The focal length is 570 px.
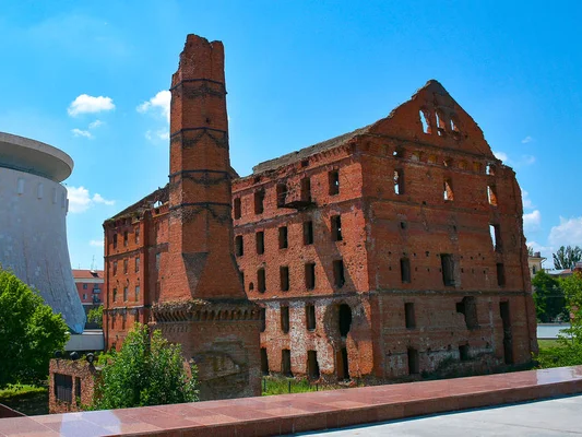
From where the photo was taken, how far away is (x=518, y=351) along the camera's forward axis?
31.5 meters

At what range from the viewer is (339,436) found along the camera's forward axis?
305 inches

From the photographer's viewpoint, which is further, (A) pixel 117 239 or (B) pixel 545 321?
(B) pixel 545 321

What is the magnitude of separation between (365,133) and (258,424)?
21.2m

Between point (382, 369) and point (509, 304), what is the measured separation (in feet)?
34.5

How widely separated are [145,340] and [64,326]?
1660 cm

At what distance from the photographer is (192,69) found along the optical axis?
22.3 metres

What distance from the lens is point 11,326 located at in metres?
25.1

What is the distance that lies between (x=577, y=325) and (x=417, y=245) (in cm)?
827

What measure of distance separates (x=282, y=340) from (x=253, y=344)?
9.98 meters

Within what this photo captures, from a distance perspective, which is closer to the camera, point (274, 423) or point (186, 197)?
point (274, 423)

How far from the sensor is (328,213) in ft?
94.5

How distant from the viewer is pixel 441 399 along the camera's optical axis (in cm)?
942

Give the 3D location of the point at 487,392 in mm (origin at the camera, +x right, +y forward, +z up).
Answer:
(3467, 10006, -3072)

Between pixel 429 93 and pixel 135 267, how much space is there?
2448 cm

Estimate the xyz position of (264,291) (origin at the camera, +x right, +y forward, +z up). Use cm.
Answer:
(-149, 3219, -412)

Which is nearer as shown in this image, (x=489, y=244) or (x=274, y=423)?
(x=274, y=423)

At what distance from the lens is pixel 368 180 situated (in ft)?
89.0

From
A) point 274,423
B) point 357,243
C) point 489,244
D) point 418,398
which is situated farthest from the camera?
point 489,244

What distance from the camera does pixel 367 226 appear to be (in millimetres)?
26662

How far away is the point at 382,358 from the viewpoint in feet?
84.4

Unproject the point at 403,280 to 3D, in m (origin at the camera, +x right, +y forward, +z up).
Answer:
(5.52, 27.84, -3.03)

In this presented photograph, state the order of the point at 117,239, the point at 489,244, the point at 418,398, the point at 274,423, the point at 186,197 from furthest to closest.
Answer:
the point at 117,239 > the point at 489,244 > the point at 186,197 > the point at 418,398 > the point at 274,423
